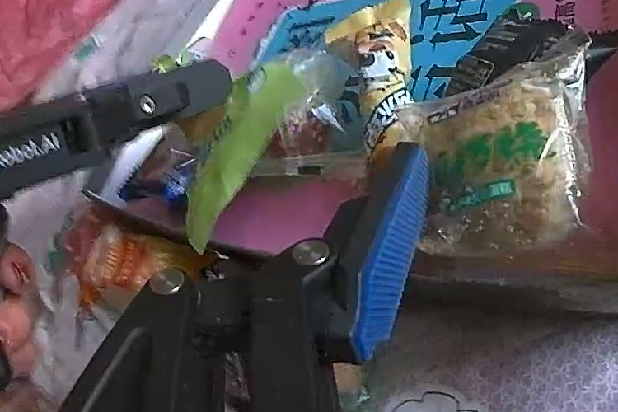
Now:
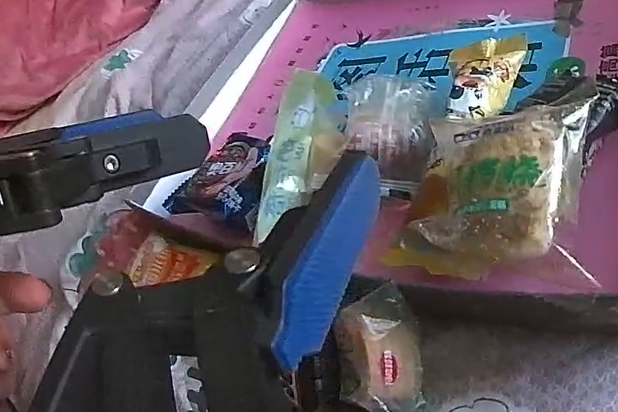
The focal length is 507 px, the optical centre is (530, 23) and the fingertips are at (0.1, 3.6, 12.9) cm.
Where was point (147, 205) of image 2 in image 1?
[103, 194]
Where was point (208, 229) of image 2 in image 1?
[156, 216]
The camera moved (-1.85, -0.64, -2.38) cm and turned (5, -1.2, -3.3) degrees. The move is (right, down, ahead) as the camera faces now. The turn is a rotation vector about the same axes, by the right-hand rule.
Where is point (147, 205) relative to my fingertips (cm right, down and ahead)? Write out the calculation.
Match in image 1: (103, 194)
Lens distortion: too large to triangulate
Depth by eye: about 22.2 cm
Right of the camera: about -22.7 cm
Down from the camera: about 10.8 cm
Offset = (right, down, depth) - fingertips = (-22.7, 10.8, 22.2) - (0.1, 3.6, 12.9) = (-22.8, 7.2, 9.3) cm
Would the fingertips close on that exact spot? no
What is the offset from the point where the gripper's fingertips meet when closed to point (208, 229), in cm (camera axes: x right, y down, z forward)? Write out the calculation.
Match in image 1: (156, 216)
Lens distortion: too large to triangulate
Depth by eye: about 20.7 cm
Right of the camera: about -16.6 cm
Down from the camera: about 10.6 cm
Offset = (right, down, depth) - fingertips = (-16.6, 10.6, 20.7) - (0.1, 3.6, 12.9) = (-16.7, 7.0, 7.8) cm
Would the fingertips close on that exact spot? no
